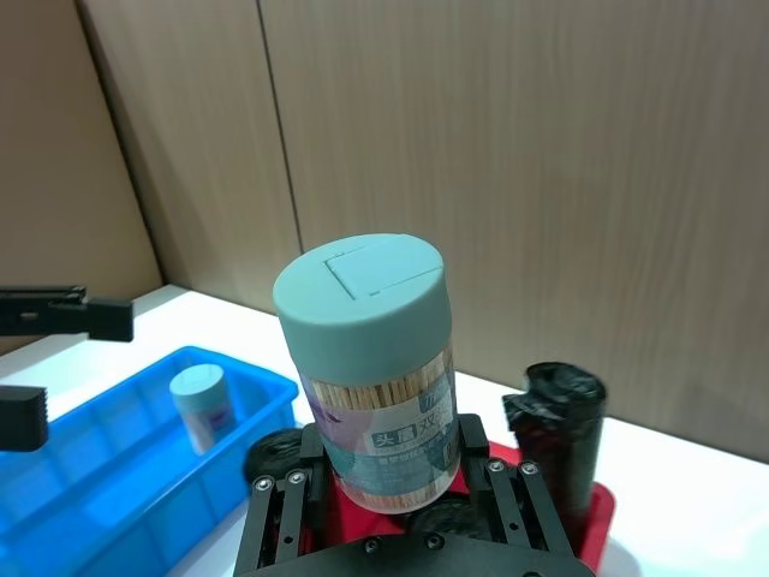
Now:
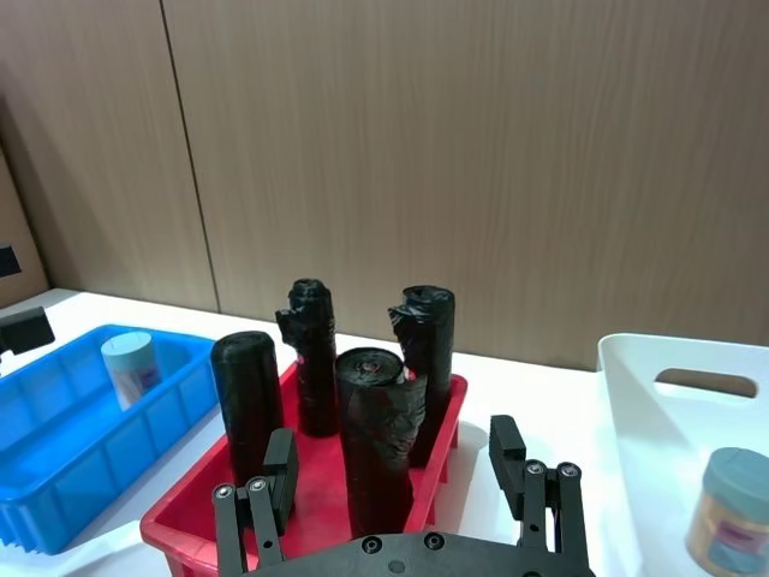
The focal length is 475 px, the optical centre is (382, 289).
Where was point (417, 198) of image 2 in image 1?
[554, 214]
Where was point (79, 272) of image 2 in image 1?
[188, 270]
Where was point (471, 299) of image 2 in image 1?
[622, 351]
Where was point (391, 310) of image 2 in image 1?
[506, 400]
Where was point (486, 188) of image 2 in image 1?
[659, 203]
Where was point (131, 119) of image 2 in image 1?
[227, 114]
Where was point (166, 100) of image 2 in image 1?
[260, 92]
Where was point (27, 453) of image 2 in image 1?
[97, 490]
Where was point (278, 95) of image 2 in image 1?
[379, 81]
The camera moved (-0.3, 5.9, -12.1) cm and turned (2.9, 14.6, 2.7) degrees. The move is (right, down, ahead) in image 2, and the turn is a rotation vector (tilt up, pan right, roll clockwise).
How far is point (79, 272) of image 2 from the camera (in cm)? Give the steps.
In image 1: (188, 270)
Lens distortion: small
Without the rotation = (188, 270) rotated by (-2.9, -14.6, -2.7) degrees = (26, 307)
Shift in x = 26 - 79 = -53 px
Pixels from centre = 26 - 382 = -356 px
Depth = (focal length · move right - pixels from centre · move ahead) / shift = (475 · (-0.3) - (-356) · (-12.1)) / (-53) = (-142.5 - 4307.6) / (-53) = -4450.1 / (-53) = 84.0 cm
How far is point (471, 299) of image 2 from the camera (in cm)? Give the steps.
In image 1: (622, 351)
Lens distortion: small
Without the rotation = (622, 351) rotated by (-2.9, -14.6, -2.7) degrees = (489, 361)
Shift in y = 361 - 299 = 62 px
Pixels from centre = 361 - 289 = 72 px
Depth = (focal length · move down - pixels from centre · move ahead) / shift = (475 · 5.9 - 72 · (-12.1)) / 62 = (2802.5 - (-871.2)) / 62 = 3673.7 / 62 = 59.3 cm
